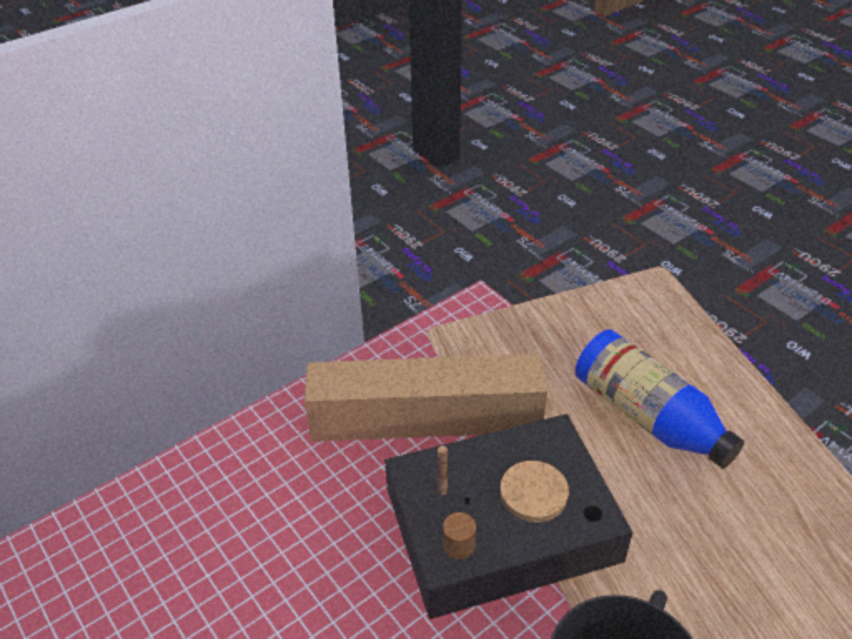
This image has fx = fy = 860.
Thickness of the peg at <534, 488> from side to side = 5.2 centimeters
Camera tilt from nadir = 47 deg
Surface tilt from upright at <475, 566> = 88 deg
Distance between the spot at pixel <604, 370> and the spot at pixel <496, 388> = 10.2 centimeters
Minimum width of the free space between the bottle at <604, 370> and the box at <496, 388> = 3.5 centimeters
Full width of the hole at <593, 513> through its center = 1.5 centimeters
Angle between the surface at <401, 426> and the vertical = 0 deg
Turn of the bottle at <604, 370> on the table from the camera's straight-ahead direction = 39 deg
